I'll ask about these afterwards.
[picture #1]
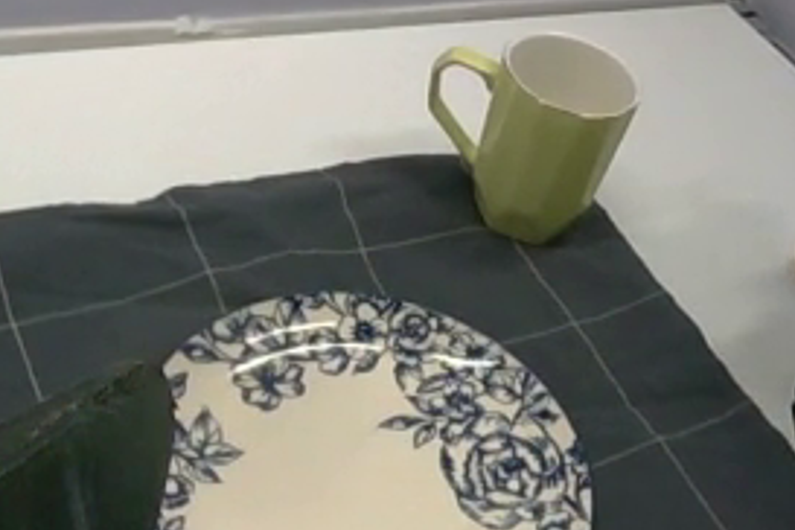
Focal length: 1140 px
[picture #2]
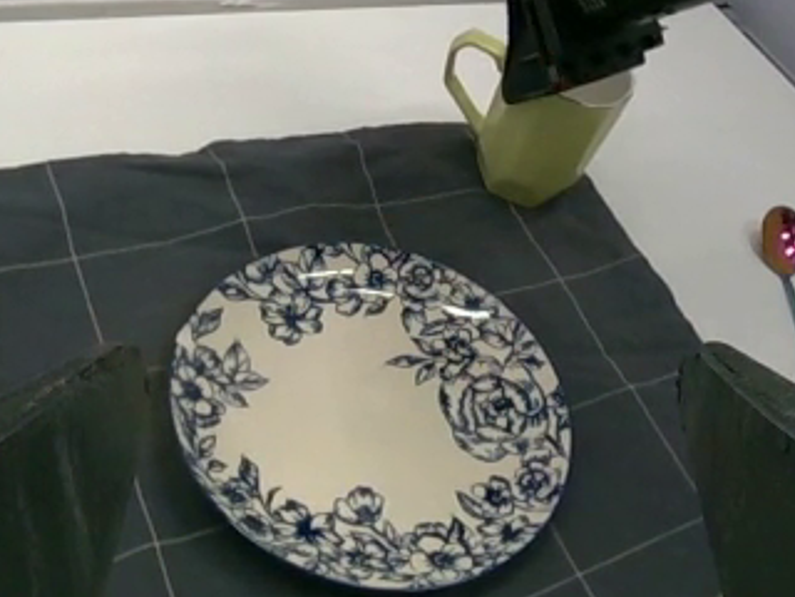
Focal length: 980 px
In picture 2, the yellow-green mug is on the right.
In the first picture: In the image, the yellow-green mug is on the right.
